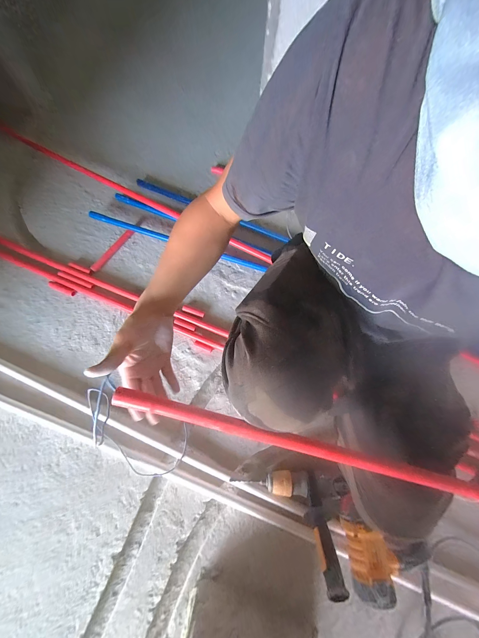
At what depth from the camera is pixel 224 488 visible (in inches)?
24.84

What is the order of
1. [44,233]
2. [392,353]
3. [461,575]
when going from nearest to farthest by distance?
[392,353], [461,575], [44,233]

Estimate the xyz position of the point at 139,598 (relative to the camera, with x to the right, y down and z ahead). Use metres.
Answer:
(-0.246, 0.685, 0.579)

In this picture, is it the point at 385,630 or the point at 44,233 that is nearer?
the point at 385,630

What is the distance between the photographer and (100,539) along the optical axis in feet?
1.978

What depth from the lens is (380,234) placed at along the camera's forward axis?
0.229 m

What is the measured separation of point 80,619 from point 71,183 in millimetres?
1249

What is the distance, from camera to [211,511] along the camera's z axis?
0.643 m

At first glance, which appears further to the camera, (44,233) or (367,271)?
(44,233)

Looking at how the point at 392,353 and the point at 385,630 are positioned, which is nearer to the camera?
the point at 392,353

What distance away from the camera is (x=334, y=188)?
0.223 metres

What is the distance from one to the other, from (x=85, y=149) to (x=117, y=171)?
121 mm

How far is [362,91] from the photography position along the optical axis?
0.523 feet

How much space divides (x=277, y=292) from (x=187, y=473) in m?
0.575

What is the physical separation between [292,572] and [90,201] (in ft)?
4.249

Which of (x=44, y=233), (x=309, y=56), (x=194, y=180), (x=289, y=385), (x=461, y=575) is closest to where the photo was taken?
(x=309, y=56)

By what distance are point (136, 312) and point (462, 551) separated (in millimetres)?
990

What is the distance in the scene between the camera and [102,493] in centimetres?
62.5

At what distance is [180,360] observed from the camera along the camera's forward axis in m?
0.709

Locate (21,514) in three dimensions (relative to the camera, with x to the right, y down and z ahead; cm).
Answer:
(-55.5, 49.8, 60.1)

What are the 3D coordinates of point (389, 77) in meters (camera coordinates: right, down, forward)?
(0.095, -0.154, 0.150)

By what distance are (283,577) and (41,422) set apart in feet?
2.525

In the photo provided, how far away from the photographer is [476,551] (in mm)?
610
